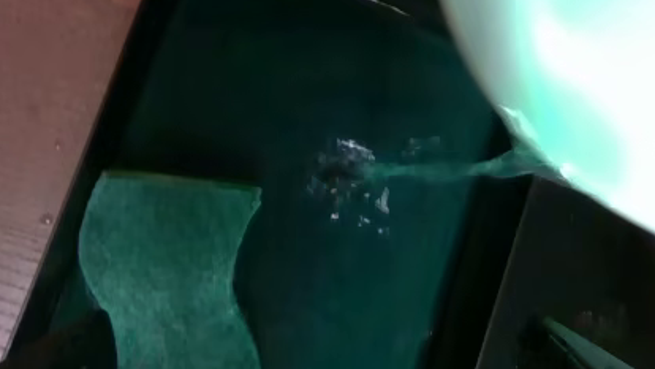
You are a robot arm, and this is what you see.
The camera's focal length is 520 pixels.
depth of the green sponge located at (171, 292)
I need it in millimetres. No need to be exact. In camera coordinates, the green sponge located at (171, 292) has a depth of 213 millimetres.
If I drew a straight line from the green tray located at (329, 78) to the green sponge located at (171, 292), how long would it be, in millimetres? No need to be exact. distance from the green tray located at (329, 78) to the green sponge located at (171, 292) is roughly 123 millimetres
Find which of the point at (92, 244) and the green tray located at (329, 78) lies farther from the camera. Of the point at (92, 244) and the green tray located at (329, 78), the one farther from the camera is the green tray located at (329, 78).
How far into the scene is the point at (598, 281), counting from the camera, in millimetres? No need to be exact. The camera sees the point at (598, 281) at a depth of 297 millimetres.
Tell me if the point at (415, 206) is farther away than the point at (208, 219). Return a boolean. True
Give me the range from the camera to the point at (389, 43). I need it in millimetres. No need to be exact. The camera is separated from the point at (389, 43) by 260 millimetres.
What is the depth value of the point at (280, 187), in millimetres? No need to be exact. The point at (280, 187) is at a depth of 247 millimetres.
